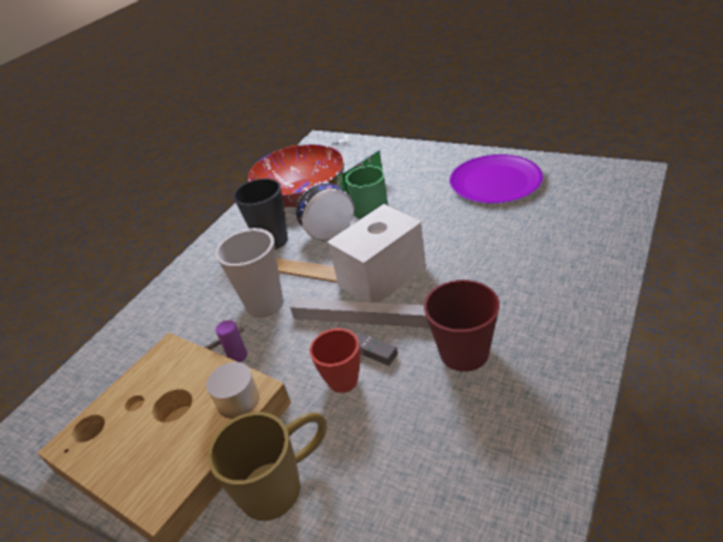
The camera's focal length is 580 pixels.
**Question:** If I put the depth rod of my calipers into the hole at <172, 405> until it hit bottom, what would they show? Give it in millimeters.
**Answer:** 32mm

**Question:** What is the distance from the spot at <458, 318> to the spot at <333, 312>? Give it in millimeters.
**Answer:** 161mm

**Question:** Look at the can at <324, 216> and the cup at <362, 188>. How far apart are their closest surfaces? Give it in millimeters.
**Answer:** 9mm

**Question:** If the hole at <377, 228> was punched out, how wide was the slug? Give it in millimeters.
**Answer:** 28mm

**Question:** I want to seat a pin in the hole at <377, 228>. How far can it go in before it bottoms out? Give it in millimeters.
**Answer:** 13mm

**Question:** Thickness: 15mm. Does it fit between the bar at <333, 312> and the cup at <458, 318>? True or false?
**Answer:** false

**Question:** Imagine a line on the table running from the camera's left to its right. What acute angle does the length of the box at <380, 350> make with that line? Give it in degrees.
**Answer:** 34 deg

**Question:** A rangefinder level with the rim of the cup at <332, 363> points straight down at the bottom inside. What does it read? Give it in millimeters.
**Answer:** 58mm

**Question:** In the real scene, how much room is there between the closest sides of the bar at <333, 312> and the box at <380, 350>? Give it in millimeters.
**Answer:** 29mm

